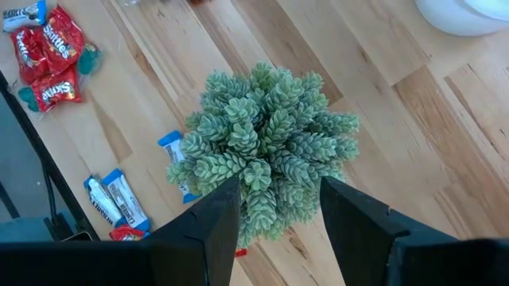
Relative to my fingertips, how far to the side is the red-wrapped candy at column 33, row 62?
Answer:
34 centimetres to the left
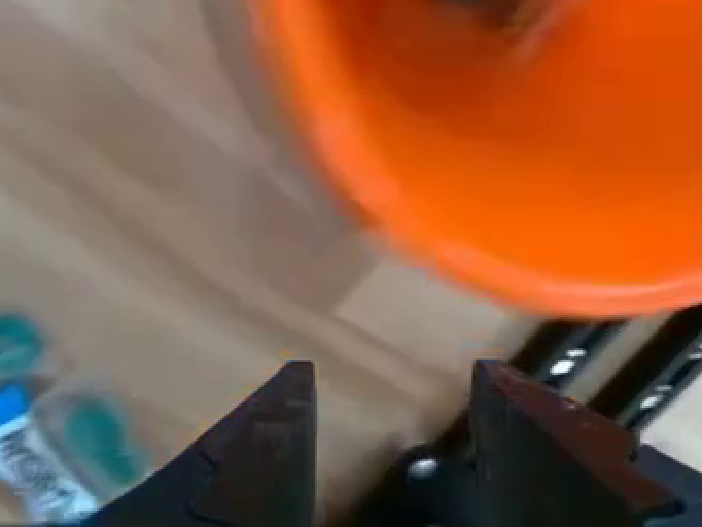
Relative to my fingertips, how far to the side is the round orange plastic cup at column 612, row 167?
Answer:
7 centimetres to the right
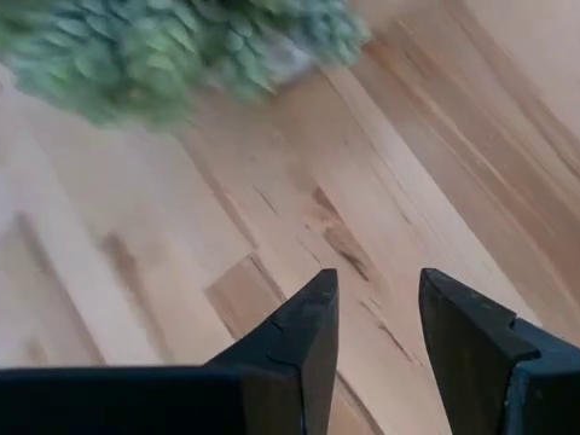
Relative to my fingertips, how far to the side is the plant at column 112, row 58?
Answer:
7 centimetres to the left
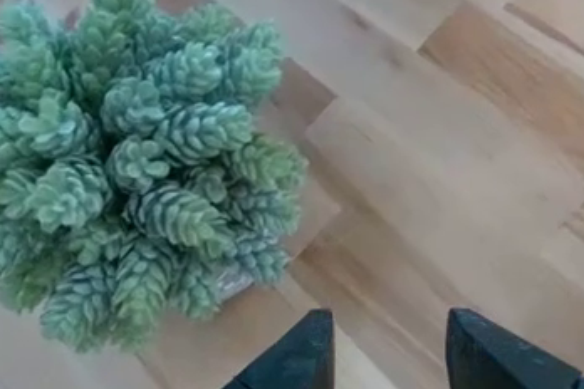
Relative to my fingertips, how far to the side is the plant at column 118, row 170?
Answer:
9 centimetres to the left
